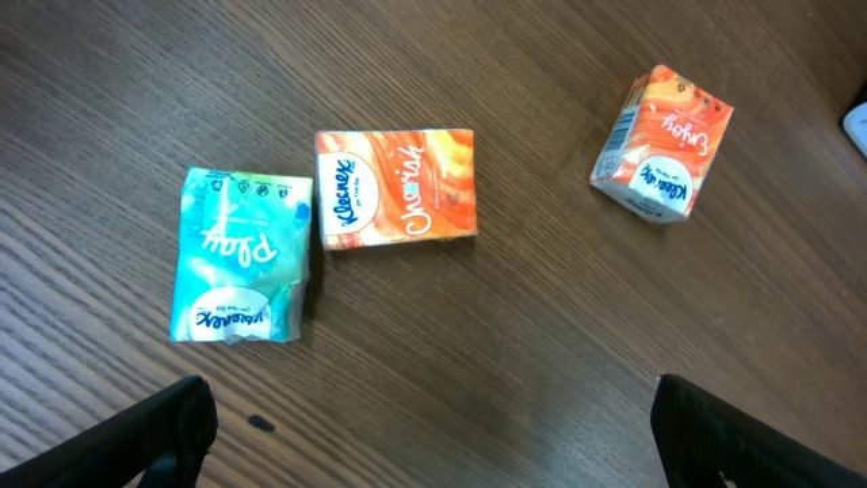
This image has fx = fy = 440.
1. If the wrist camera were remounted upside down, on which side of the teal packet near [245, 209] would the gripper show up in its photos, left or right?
Left
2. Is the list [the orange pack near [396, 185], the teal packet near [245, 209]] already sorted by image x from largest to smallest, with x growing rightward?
Yes
